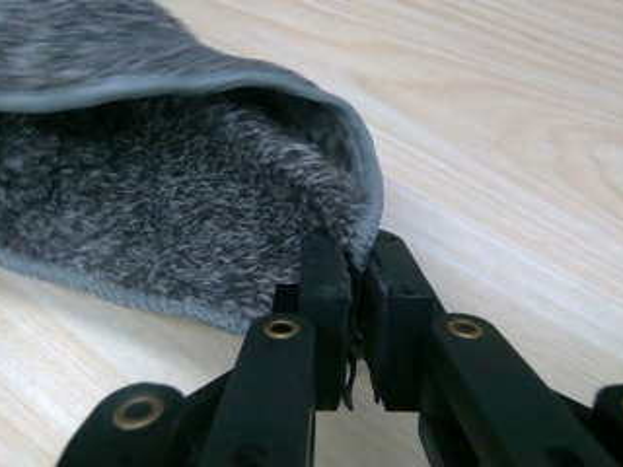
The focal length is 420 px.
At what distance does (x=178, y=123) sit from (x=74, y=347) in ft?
0.24

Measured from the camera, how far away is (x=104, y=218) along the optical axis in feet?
0.38

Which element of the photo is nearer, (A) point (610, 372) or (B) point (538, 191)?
(A) point (610, 372)

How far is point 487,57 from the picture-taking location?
0.17 metres

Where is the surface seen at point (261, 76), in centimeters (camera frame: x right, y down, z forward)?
(-1.1, -3.4, 9.2)

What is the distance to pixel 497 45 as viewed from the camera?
0.568 ft

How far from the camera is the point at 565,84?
163 millimetres

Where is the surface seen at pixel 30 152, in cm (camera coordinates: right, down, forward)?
(-8.7, -2.5, 13.0)

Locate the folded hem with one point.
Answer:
(185, 86)

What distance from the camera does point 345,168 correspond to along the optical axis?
10.2cm

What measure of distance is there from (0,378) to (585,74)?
0.23 metres

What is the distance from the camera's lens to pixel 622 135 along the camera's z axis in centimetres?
15.2

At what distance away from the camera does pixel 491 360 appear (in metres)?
0.06

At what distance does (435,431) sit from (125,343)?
96 millimetres

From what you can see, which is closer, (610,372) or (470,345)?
(470,345)

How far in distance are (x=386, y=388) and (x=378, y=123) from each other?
0.355ft

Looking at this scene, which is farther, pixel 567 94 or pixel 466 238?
pixel 567 94

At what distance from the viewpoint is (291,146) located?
0.11 m
